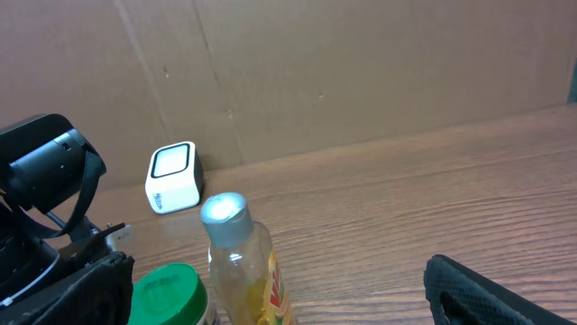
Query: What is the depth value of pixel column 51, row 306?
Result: About 6.3 centimetres.
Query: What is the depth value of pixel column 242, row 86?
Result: About 58.7 centimetres.
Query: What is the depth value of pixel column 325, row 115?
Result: About 60.2 centimetres.
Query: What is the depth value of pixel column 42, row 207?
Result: About 22.7 centimetres.
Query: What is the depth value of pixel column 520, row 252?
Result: About 29.7 centimetres.
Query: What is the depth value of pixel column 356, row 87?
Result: About 57.3 centimetres.
